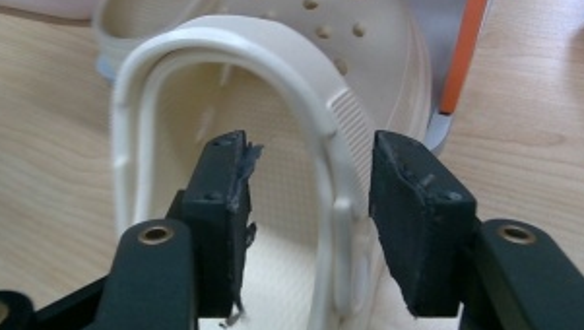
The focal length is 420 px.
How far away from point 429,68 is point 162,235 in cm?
19.2

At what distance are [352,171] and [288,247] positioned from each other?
0.082 metres

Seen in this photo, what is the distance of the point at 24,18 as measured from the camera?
0.366m

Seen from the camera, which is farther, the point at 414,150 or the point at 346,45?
the point at 346,45

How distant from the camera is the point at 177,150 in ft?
0.559

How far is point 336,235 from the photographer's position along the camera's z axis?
114 millimetres

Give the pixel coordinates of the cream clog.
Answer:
[323,57]

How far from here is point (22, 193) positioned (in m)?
0.260

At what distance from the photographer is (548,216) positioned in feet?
0.628

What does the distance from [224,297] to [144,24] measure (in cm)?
22.0

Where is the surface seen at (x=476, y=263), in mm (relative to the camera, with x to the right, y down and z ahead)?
(31, 16, 72)

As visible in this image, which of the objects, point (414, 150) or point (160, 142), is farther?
point (160, 142)

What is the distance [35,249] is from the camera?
9.30 inches

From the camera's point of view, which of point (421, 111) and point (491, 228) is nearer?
point (491, 228)

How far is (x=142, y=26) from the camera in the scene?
0.816 feet

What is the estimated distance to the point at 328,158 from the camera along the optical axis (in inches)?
4.29

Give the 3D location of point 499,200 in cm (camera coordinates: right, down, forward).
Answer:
(9.6, 1.6, 19.9)

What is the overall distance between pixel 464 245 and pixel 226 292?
0.042m
